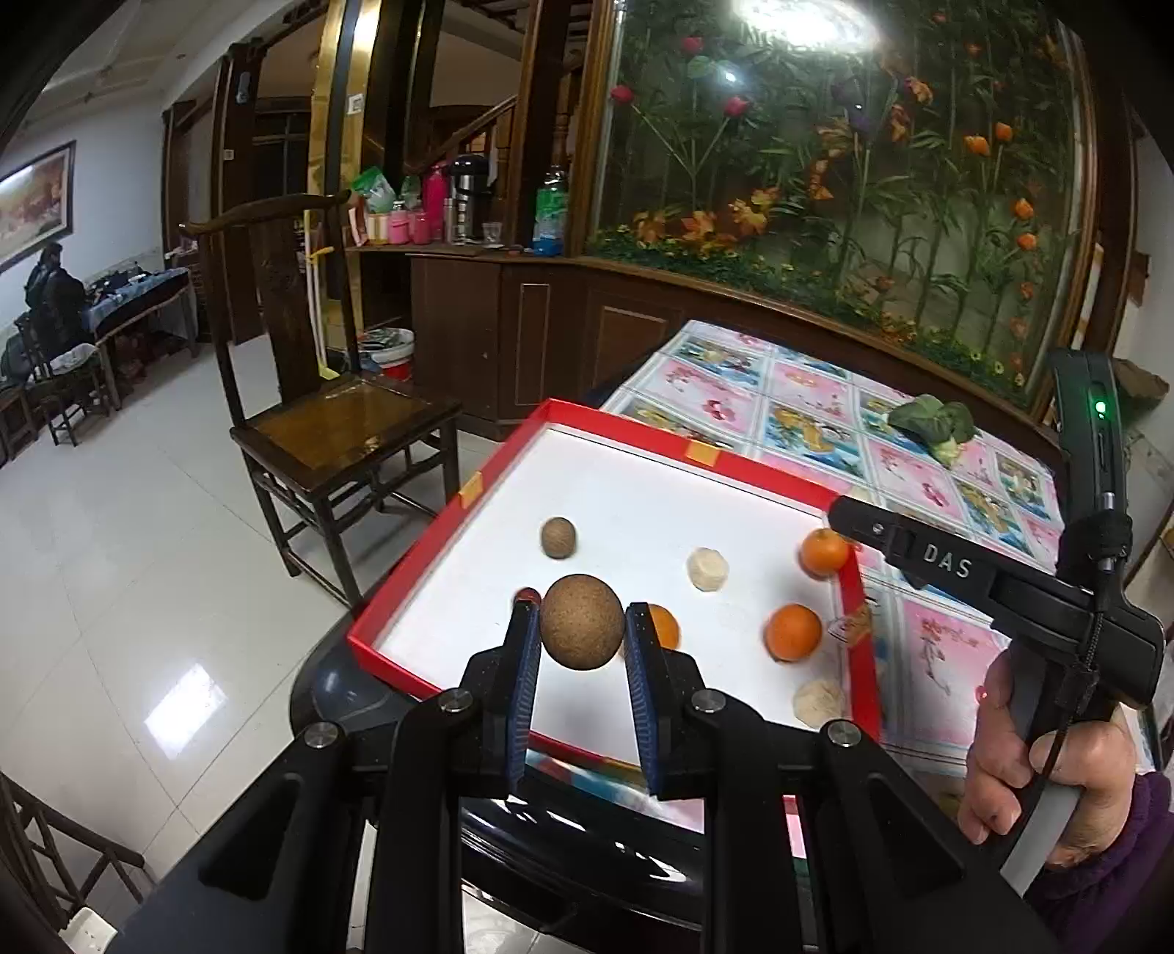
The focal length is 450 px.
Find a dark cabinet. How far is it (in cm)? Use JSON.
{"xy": [558, 331], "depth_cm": 154.4}
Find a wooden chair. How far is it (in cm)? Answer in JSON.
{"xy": [331, 419], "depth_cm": 89.1}
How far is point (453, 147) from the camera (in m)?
1.49
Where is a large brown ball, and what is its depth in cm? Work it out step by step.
Pixel: (580, 622)
Edges: (582, 574), (582, 671)
Apparent span = 671 − 574 = 97 px
Physical span ≈ 2.6 cm
Distance from the camera = focal length × physical span / apparent span = 450 × 2.6 / 97 = 12.1 cm
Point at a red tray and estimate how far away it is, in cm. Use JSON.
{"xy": [434, 544], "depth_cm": 24.2}
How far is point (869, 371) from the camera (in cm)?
119.0
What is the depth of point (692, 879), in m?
0.14
